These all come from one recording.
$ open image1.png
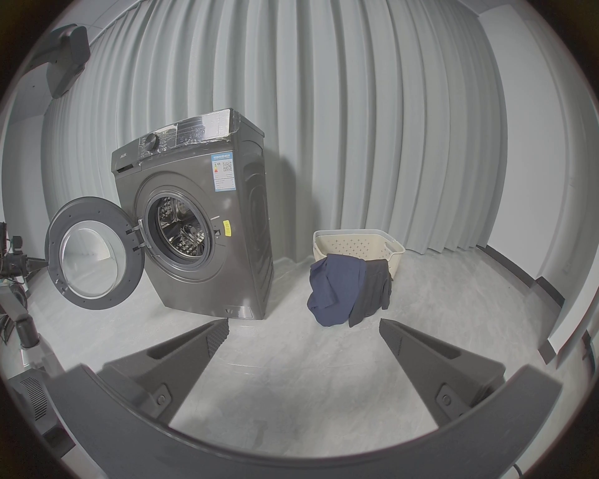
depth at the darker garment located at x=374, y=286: 60.1 centimetres.
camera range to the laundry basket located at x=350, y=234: 81.1 centimetres.
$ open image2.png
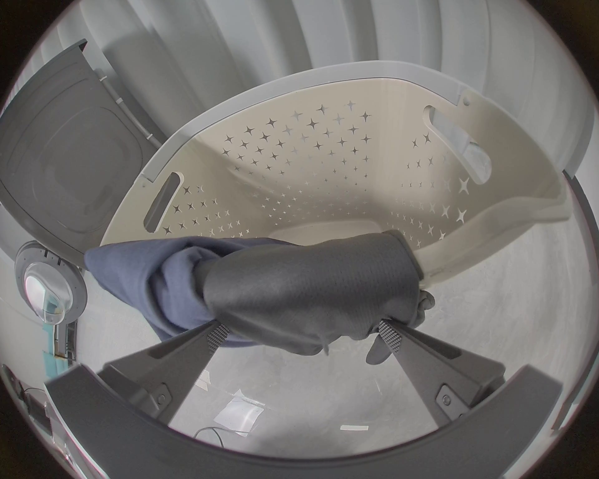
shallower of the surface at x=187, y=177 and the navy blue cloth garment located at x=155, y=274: The navy blue cloth garment located at x=155, y=274.
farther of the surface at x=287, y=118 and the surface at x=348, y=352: The surface at x=348, y=352.
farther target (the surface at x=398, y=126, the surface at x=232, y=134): The surface at x=232, y=134.
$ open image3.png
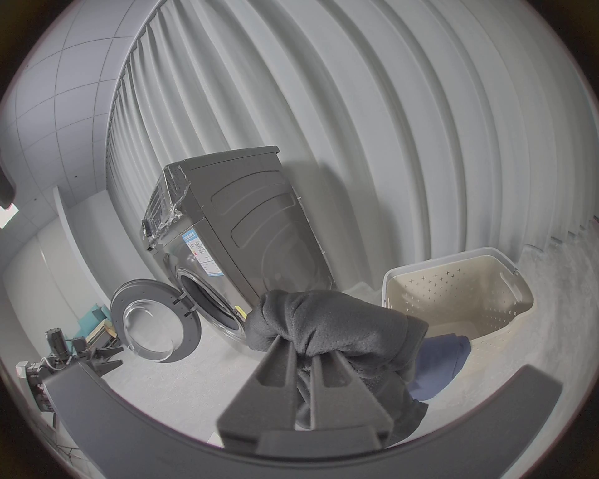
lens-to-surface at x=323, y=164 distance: 65.7 centimetres.
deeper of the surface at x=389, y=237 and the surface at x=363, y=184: The surface at x=389, y=237.
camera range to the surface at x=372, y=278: 79.0 centimetres.
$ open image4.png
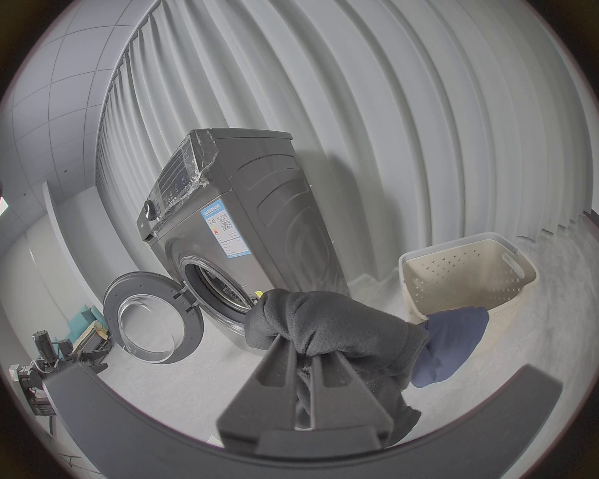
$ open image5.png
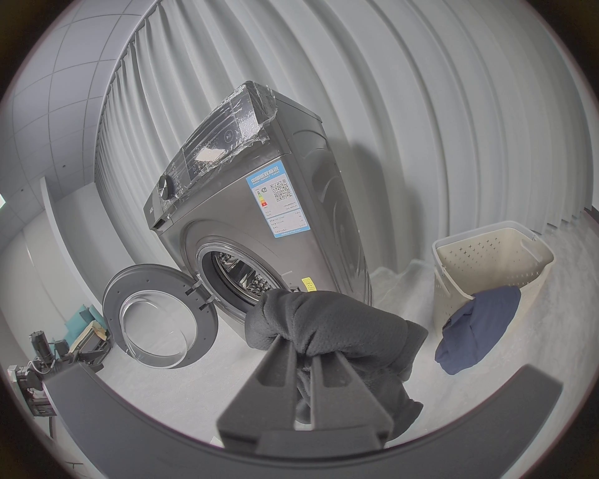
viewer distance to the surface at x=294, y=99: 54.2 centimetres.
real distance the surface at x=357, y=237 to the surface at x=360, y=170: 34.3 centimetres.
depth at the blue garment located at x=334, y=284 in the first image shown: 57.6 centimetres.
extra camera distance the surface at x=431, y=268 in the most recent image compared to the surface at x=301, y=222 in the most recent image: 48.0 centimetres.
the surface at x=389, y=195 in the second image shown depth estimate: 28.6 centimetres.
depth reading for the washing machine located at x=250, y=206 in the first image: 55.8 centimetres.
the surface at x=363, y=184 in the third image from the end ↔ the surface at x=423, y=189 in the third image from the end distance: 25.4 centimetres.
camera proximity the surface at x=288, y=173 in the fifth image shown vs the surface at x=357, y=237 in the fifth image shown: The surface at x=288, y=173 in the fifth image shown.
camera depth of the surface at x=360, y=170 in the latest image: 68.1 centimetres.
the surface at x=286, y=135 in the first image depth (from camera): 83.4 centimetres.
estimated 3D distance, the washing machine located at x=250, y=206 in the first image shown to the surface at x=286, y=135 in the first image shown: 56.4 centimetres.
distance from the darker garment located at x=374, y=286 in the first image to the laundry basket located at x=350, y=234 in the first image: 30.2 centimetres.
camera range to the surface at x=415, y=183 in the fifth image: 62.0 centimetres.
